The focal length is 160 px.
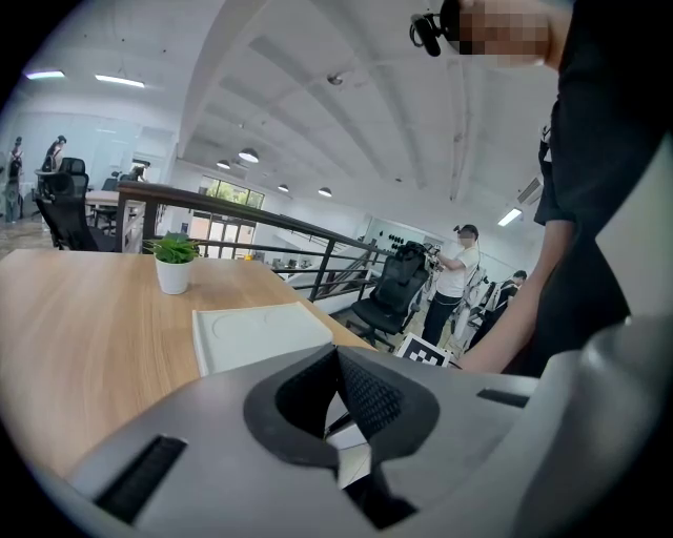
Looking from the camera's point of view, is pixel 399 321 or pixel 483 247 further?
pixel 483 247

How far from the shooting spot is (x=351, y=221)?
5877 mm

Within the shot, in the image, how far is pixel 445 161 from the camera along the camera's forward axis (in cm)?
286.9

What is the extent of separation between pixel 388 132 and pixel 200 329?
4325mm

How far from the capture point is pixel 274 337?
0.269 meters

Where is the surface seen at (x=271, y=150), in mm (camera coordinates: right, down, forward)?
(-2212, -4011, 4437)

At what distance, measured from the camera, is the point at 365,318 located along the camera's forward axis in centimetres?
147.1

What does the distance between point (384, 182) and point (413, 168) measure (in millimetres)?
1476

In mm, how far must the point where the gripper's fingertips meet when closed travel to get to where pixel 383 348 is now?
1887

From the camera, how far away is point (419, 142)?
2.721 meters

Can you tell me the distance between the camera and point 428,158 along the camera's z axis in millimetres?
3072

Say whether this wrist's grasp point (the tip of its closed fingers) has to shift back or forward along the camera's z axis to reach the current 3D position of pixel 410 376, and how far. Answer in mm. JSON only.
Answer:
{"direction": "back", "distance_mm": 49}

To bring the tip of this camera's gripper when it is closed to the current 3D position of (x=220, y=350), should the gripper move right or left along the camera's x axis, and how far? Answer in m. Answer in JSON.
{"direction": "left", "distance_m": 0.184}

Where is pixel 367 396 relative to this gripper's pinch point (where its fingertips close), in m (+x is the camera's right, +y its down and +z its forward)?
(0.008, 0.015, -0.039)

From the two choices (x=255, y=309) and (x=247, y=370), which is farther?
(x=255, y=309)

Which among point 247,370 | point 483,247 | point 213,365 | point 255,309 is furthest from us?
point 483,247

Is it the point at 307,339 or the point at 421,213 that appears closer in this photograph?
the point at 307,339

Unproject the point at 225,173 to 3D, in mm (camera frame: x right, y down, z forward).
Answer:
(-4571, -3898, 5151)

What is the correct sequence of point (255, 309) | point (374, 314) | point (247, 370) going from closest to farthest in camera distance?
1. point (247, 370)
2. point (255, 309)
3. point (374, 314)

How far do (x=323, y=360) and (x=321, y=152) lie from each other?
5572 mm

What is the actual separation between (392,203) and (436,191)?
1.515 meters

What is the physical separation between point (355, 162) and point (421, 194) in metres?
2.413

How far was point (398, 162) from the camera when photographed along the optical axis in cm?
377.0

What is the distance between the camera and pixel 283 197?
6568 mm

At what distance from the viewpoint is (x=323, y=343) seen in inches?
11.95

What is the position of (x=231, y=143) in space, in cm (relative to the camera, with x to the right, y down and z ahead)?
(-354.6, -423.7, 393.4)

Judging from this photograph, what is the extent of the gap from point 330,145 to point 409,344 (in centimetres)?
522.4
